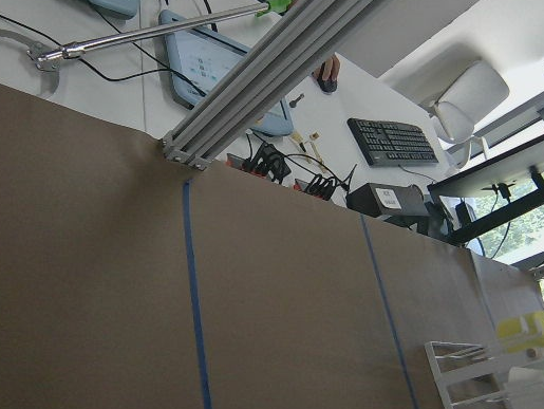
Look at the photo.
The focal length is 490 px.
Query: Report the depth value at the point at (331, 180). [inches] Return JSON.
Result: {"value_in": 38.2}
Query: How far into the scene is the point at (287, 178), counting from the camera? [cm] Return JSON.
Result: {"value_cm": 101.0}
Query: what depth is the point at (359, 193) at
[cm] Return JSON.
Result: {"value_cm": 110.5}
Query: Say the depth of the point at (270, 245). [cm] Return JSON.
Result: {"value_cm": 71.1}
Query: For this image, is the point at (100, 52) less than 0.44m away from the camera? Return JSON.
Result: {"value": false}
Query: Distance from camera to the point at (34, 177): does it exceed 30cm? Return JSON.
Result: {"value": true}
